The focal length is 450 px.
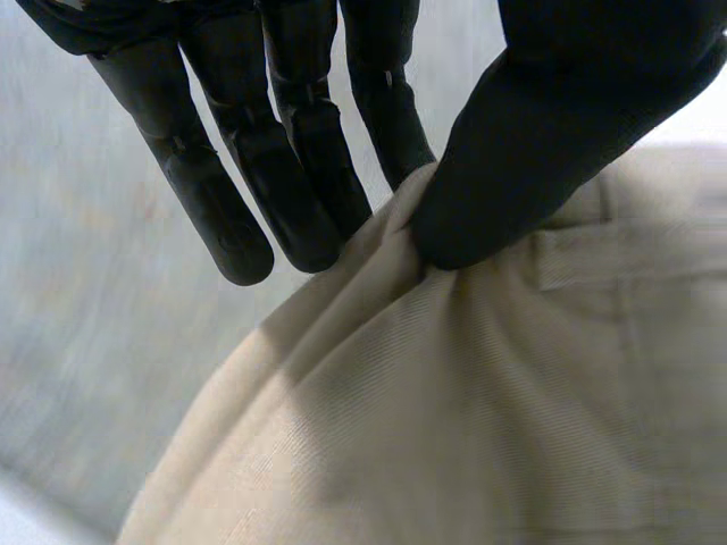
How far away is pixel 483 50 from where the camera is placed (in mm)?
635

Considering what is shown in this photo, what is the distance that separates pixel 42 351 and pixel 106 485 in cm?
16.8

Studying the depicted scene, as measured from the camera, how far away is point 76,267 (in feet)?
1.640

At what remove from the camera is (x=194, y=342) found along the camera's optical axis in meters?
0.530

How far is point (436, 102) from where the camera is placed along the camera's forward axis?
615 millimetres

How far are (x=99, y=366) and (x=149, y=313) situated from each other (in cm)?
7.9

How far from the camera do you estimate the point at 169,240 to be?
52.5 cm

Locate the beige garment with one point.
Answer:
(477, 399)

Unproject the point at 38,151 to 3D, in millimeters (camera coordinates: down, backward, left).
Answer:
(-139, -493, 364)

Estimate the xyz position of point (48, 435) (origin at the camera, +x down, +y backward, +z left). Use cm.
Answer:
(17.7, -49.0, 35.1)

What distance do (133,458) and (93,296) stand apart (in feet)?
0.628

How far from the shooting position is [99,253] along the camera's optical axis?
0.506m

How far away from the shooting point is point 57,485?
49.1 cm

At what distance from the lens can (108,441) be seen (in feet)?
1.656

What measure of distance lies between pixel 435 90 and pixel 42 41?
47.5 cm
